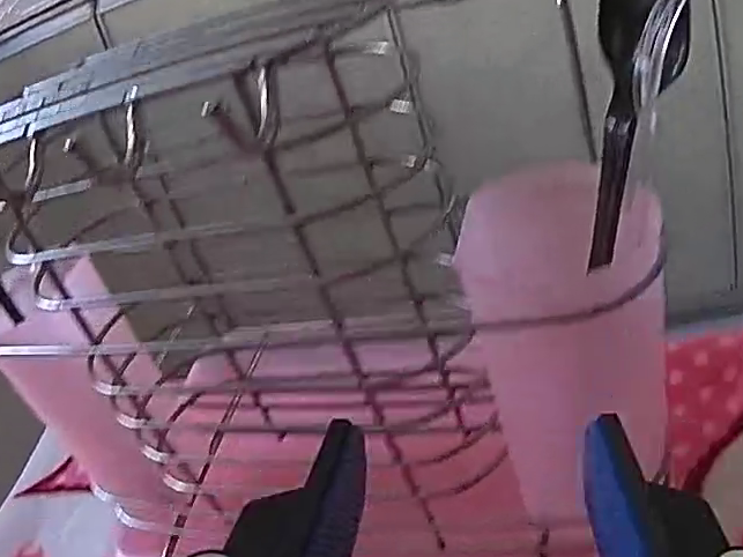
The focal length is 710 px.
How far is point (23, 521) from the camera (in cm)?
37.2
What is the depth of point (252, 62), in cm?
14.9
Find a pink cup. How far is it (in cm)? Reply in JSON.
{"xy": [525, 242], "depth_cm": 20.3}
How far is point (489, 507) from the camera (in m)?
0.28
